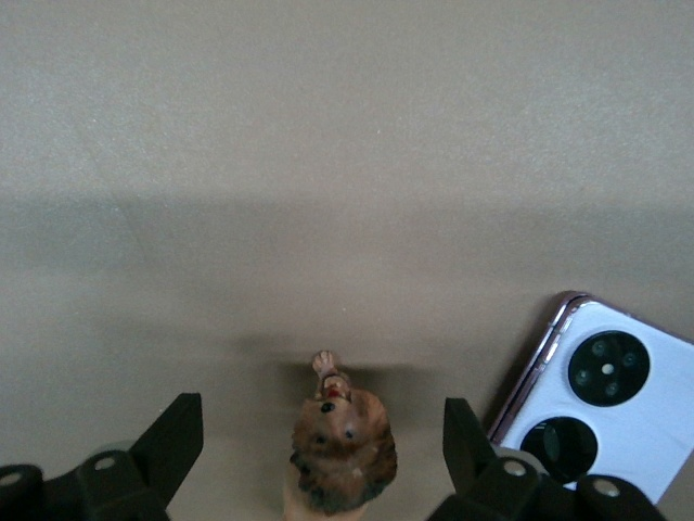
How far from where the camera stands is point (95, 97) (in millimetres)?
165

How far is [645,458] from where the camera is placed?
0.557 ft

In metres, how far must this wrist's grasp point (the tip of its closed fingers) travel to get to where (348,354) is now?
0.03

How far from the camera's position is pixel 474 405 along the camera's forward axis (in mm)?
184

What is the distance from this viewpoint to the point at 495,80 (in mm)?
160

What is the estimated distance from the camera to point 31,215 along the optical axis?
0.574 feet

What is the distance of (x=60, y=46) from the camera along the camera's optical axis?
0.16 metres

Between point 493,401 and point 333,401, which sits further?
point 493,401

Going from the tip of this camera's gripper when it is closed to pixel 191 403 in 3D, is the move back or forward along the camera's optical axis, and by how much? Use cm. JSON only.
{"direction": "back", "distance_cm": 2.2}

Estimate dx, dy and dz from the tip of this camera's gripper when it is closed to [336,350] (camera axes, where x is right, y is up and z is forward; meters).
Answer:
(0.004, 0.026, 0.018)

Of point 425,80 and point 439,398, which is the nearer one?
point 425,80

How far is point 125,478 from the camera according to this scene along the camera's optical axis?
0.10m

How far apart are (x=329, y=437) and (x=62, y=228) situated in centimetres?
14.0

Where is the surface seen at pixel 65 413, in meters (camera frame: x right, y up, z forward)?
(-0.131, -0.068, 0.191)

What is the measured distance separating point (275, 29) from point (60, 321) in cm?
15.4

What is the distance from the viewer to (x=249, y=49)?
161 millimetres

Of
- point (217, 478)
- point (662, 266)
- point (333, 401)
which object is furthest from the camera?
point (217, 478)

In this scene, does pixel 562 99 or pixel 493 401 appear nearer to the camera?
pixel 562 99

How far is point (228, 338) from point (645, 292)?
0.18m

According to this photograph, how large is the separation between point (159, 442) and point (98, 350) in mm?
89

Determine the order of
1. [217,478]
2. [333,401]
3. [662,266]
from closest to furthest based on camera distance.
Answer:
[333,401]
[662,266]
[217,478]

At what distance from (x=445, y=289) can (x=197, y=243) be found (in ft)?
0.34

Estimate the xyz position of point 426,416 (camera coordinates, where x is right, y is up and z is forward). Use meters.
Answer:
(0.034, -0.067, 0.186)

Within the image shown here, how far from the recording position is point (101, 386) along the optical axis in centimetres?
18.9

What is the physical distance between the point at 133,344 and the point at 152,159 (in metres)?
0.08

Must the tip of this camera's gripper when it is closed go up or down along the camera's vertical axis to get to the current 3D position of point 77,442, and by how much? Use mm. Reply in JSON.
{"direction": "down", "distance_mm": 20}

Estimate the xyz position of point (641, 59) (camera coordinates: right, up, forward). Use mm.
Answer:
(110, 78, 157)
